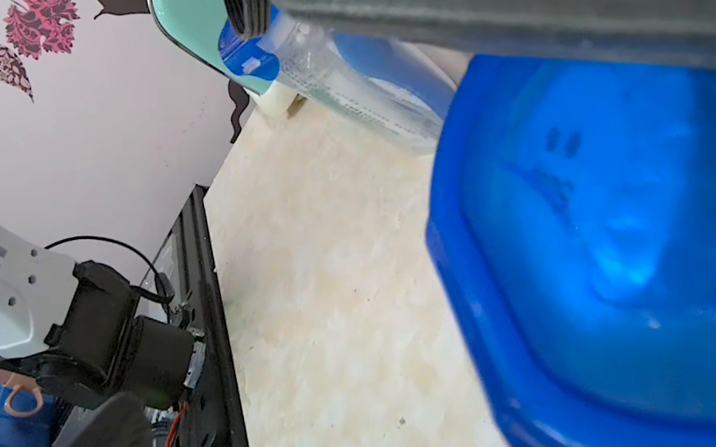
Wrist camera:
What is the distance between the camera and the spot at pixel column 206, row 103?
Answer: Approx. 758 millimetres
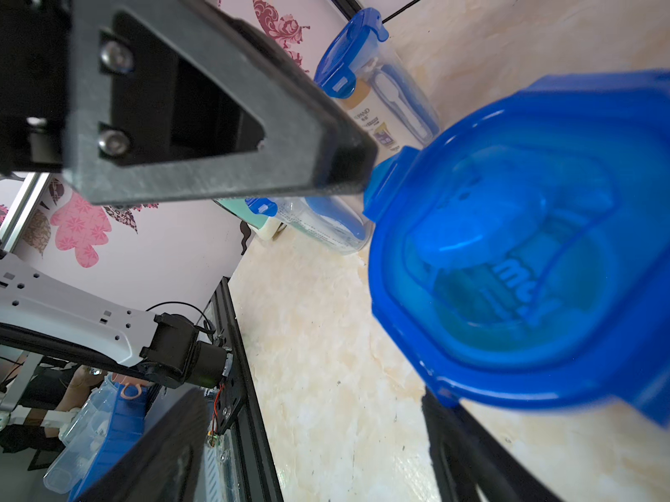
What is the distance between the camera and the spot at pixel column 320, row 223?
Answer: Approx. 325 millimetres
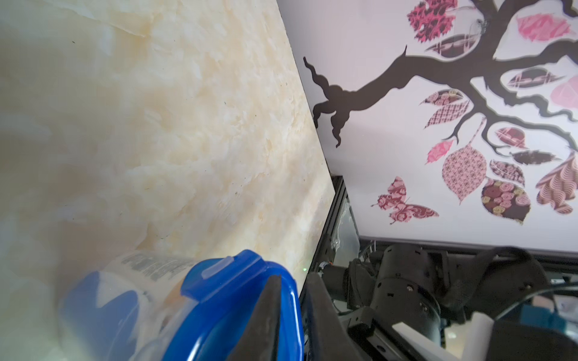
What is the distance between the camera and the spot at pixel column 464, row 163?
Answer: Approx. 524 millimetres
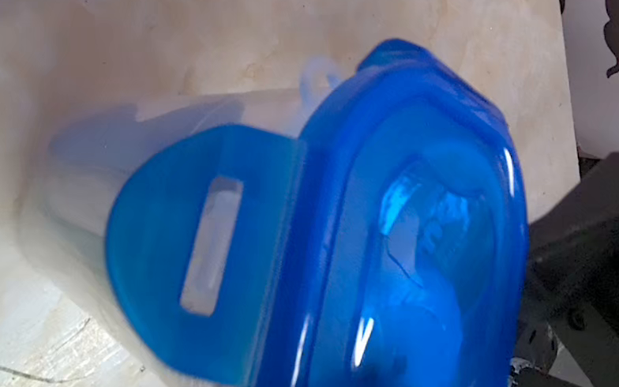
What is the distance between the camera and the spot at pixel column 565, row 98?
Answer: Approx. 537 millimetres
